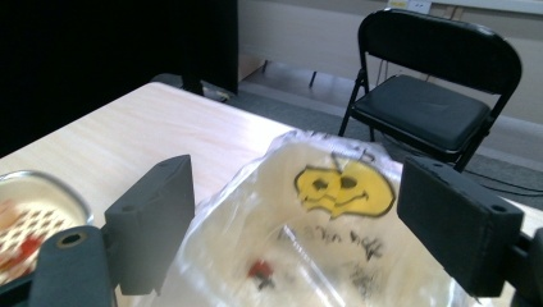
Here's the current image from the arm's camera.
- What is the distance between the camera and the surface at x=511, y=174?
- 1417 mm
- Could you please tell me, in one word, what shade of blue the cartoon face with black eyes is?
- Yellow
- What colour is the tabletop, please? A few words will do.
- Light beige wood colour
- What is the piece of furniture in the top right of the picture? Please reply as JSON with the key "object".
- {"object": "folding chair"}
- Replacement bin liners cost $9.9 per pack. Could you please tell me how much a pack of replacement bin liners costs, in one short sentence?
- A pack costs $9.9.
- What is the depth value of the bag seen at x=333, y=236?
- 305 mm
